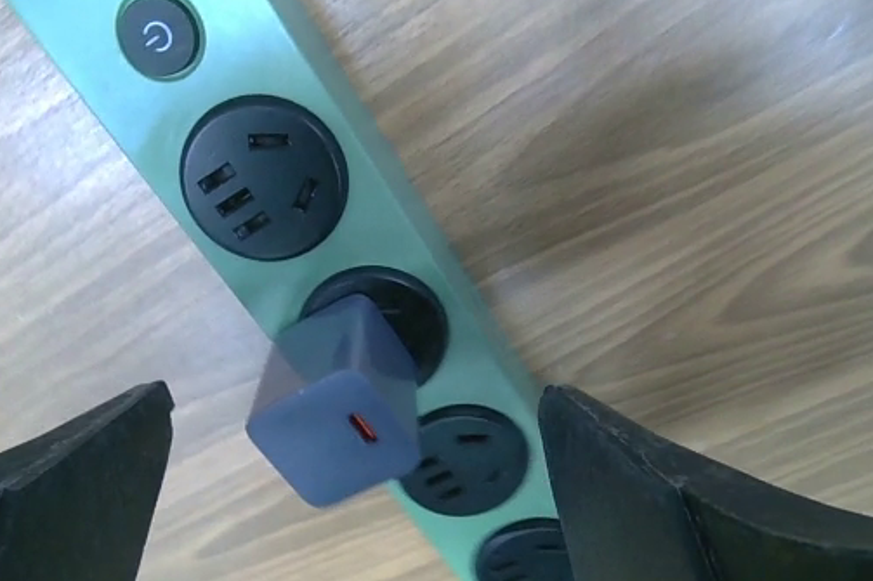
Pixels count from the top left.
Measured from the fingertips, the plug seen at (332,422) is 1.6 cm away.
